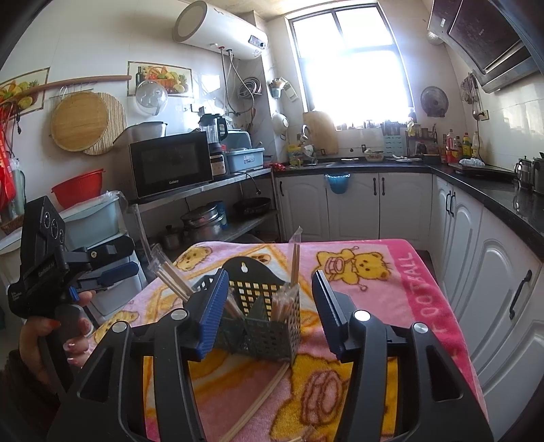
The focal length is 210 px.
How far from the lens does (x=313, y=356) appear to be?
0.930ft

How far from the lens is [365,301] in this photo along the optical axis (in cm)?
38.3

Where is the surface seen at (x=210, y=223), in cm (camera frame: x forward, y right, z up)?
(115.0, -33.8, 0.0)

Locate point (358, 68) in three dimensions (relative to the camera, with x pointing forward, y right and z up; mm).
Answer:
(1555, 905, 1588)

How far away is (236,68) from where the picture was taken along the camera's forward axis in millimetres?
1659

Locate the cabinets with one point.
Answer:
(476,258)

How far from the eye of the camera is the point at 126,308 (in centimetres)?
44.7

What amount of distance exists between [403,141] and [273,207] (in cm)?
135.3

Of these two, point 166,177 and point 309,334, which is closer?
point 309,334

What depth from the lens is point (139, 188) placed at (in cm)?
78.8

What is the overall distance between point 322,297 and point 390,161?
5.562 ft

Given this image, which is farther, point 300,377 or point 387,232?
point 387,232

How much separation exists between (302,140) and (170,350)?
1848 mm

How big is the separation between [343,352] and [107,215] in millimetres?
921

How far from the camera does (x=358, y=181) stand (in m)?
1.377

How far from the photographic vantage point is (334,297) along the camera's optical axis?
9.3 centimetres

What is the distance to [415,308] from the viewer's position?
0.316m

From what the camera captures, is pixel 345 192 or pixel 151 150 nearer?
pixel 151 150
